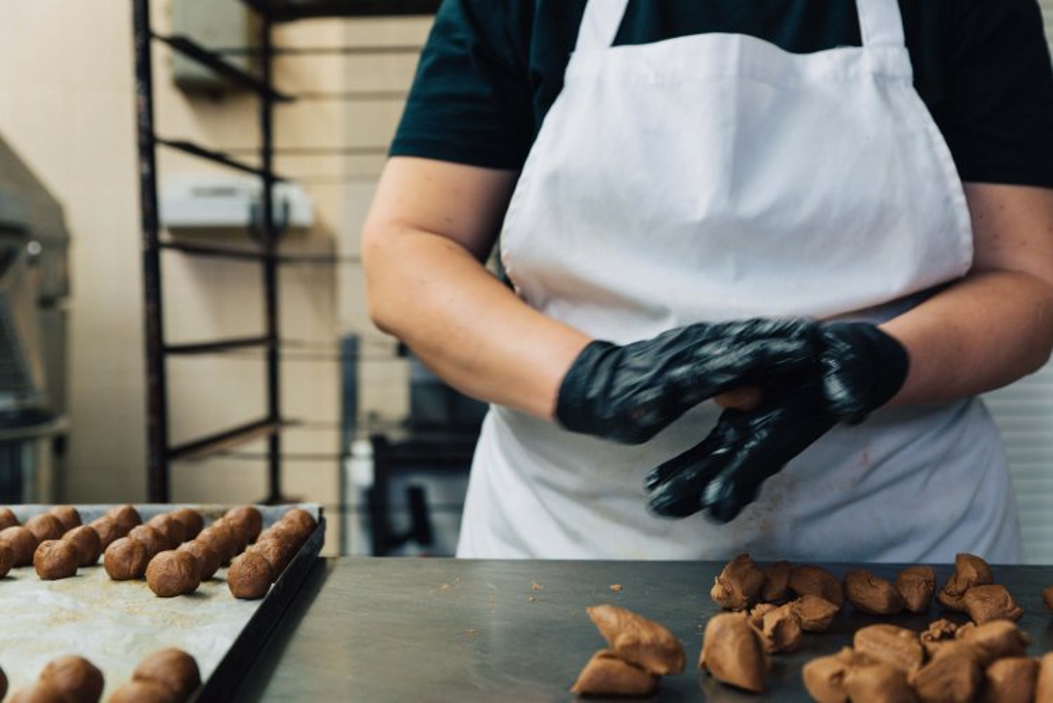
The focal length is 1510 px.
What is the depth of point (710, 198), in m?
1.21
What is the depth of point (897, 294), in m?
1.24
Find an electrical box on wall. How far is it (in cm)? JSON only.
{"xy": [229, 203], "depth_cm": 268.7}
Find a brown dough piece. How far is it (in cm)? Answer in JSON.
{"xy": [638, 640], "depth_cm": 88.2}
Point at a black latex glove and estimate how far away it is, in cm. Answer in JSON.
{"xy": [674, 373], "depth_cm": 101.5}
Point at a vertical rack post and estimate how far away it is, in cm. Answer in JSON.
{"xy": [272, 273], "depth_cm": 263.1}
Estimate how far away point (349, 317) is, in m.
2.81
